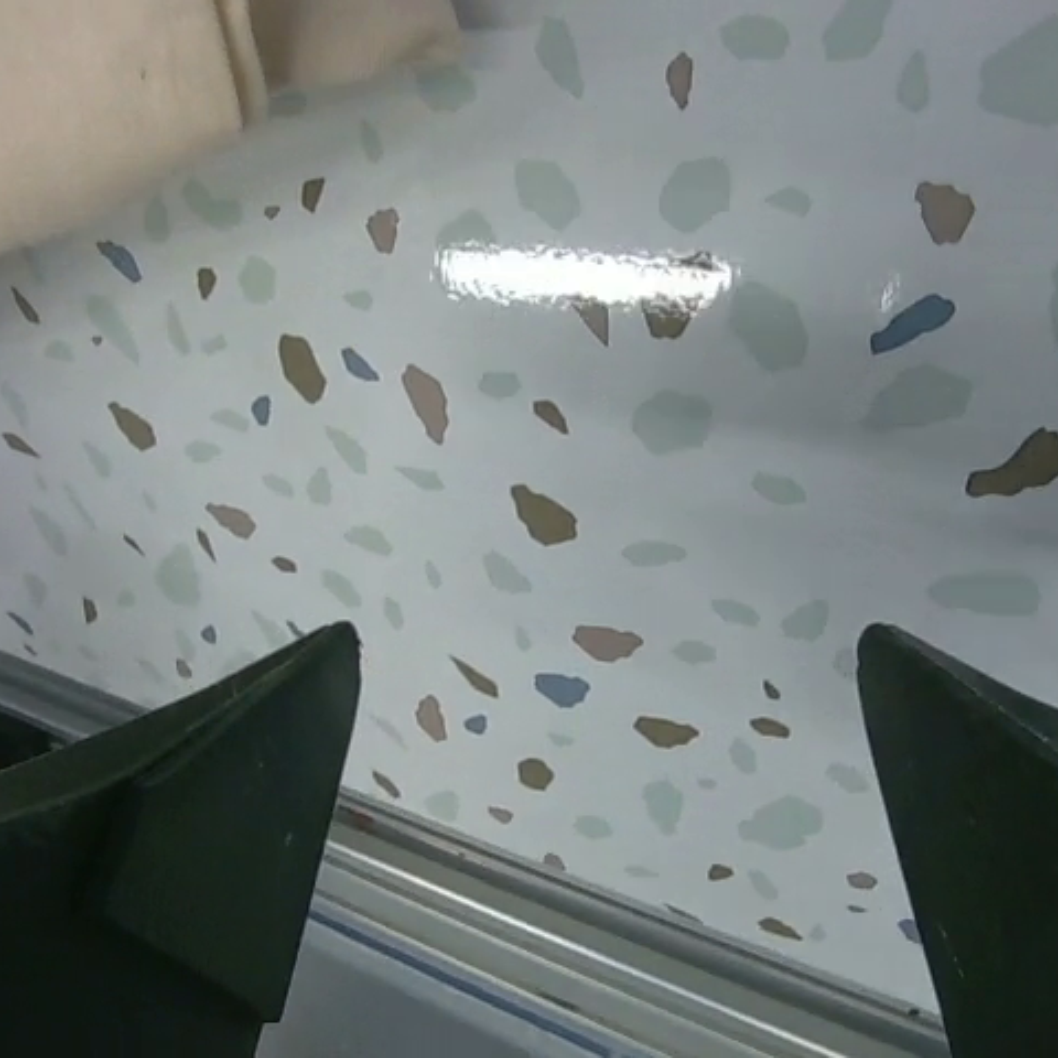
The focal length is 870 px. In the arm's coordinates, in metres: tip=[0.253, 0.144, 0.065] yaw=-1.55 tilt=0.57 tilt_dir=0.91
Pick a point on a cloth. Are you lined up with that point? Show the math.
Cloth: at (40, 111)
Where the gripper would land: (722, 506)
Offset right in the picture ≈ -0.101 m
Offset up in the picture ≈ 0.080 m
Picture right, in the arm's axes = (cos(yaw), sin(yaw)) = (cos(-1.55), sin(-1.55)) = (0.021, -1.000)
Picture up, in the arm's axes = (-sin(yaw), cos(yaw)) = (1.000, 0.021)
Move = offset right × picture right + offset up × picture up = -0.101 × (0.021, -1.000) + 0.080 × (1.000, 0.021) = (0.078, 0.103) m
Goal = tip + move = (0.253, 0.144) + (0.078, 0.103) = (0.331, 0.247) m
Distance to move = √(0.078² + 0.103²) = 0.129 m
Lined up (within 0.02 m)? 0.129 ≥ 0.02, so no
